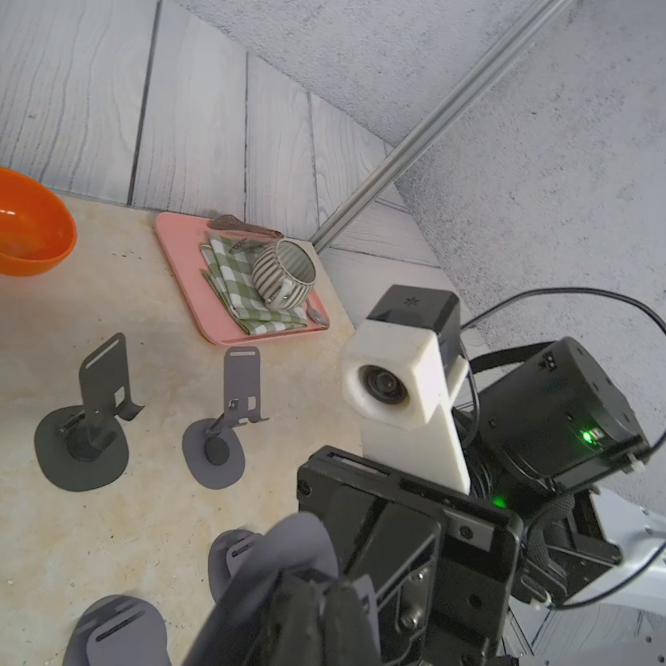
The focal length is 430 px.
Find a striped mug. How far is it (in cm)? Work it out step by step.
Location: (282, 272)
Endpoints: (265, 247), (302, 302)
Apparent size = sqrt((302 - 265)**2 + (302 - 247)**2) = 66 px
Real size ~ 10.0 cm
Distance = focal length * real size / apparent size = 430 * 10.0 / 66 = 65.2 cm
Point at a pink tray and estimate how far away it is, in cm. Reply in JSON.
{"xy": [180, 229], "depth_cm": 65.9}
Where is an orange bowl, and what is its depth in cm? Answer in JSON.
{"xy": [11, 221], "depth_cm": 45.0}
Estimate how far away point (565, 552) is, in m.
0.24
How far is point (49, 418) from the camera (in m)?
0.41
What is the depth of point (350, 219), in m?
0.90
